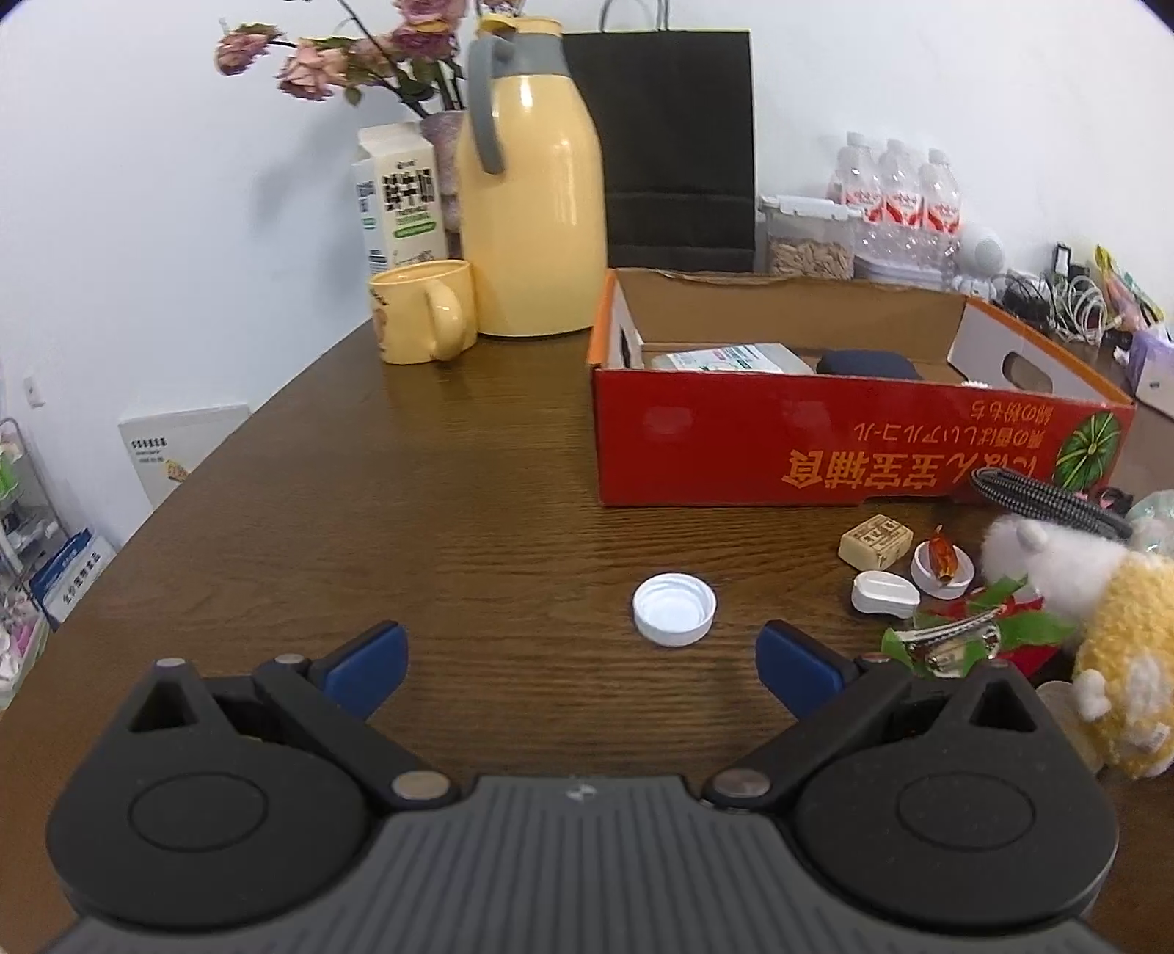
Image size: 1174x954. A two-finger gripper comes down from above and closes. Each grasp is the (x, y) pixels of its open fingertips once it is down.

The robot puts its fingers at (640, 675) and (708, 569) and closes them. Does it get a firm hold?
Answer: Yes

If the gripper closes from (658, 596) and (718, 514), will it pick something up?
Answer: No

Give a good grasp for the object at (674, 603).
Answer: [[605, 611], [741, 619]]

